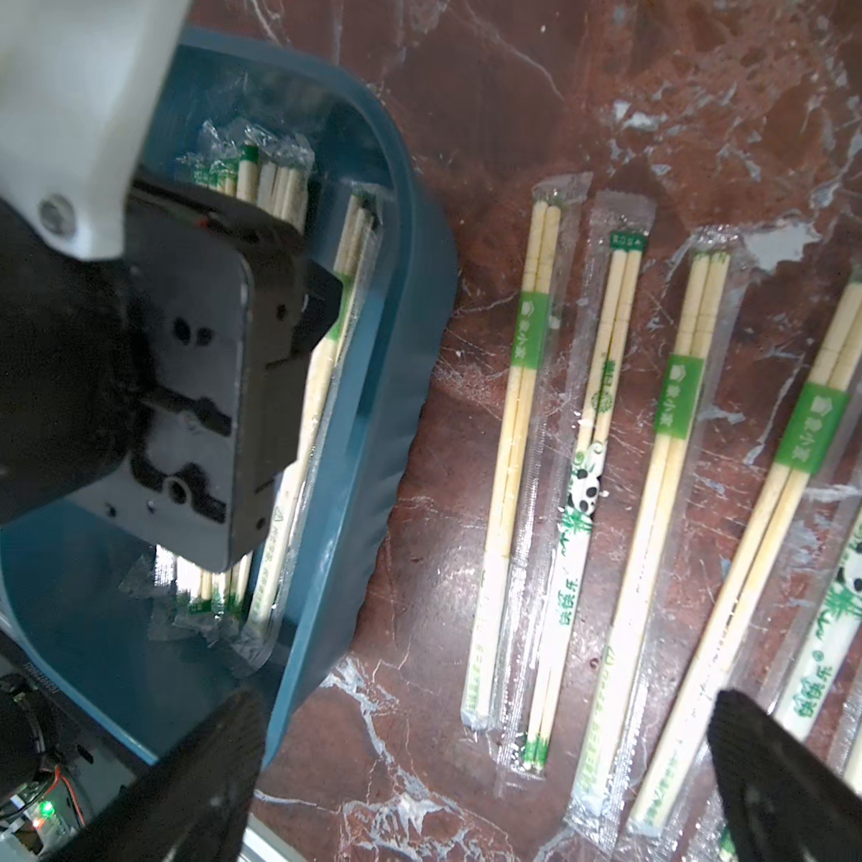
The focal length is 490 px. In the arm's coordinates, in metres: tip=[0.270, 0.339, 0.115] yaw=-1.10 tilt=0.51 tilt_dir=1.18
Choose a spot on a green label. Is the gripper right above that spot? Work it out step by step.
Green label: at (822, 402)
Going straight down, the gripper lands at: (574, 552)
Offset right in the image ~ 0.079 m
Offset up in the image ~ 0.055 m
Image right, in the arm's axes = (cos(yaw), sin(yaw)) = (cos(-1.10), sin(-1.10)) = (0.454, -0.891)
Image up, in the arm's axes = (-sin(yaw), cos(yaw)) = (0.891, 0.454)
Move = offset right * image right + offset up * image up = 0.079 * (0.454, -0.891) + 0.055 * (0.891, 0.454) = (0.085, -0.045) m
New position = tip + move = (0.270, 0.339) + (0.085, -0.045) = (0.355, 0.294) m
Length of the move = sqrt(0.085**2 + (-0.045)**2) = 0.096 m
Lined up (within 0.02 m)? 0.096 >= 0.02, so no
